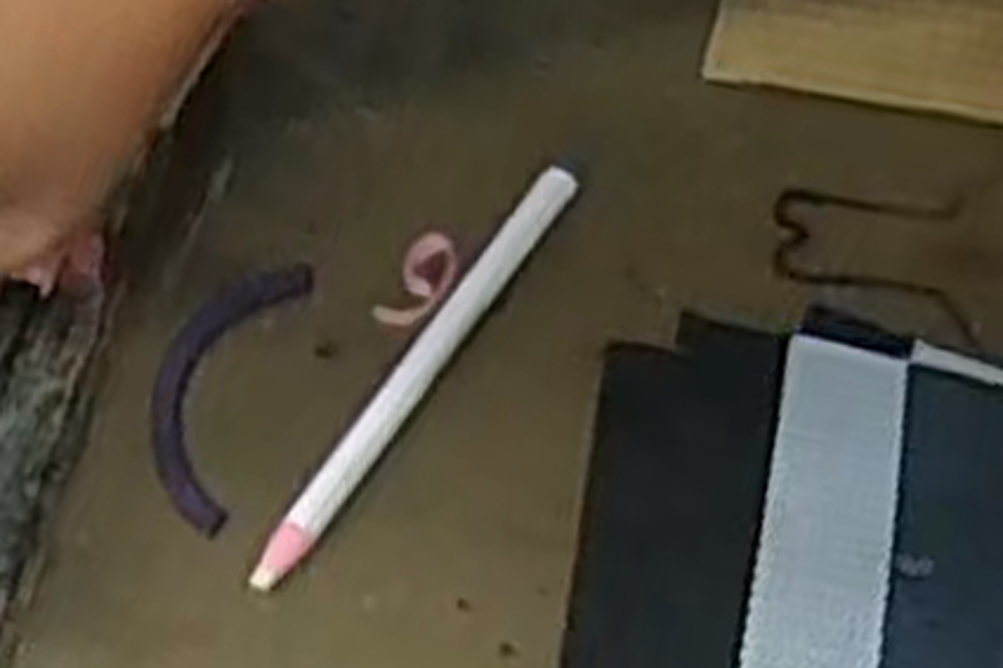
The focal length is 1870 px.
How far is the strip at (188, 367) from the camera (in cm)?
42.9
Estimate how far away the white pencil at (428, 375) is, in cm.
42.5
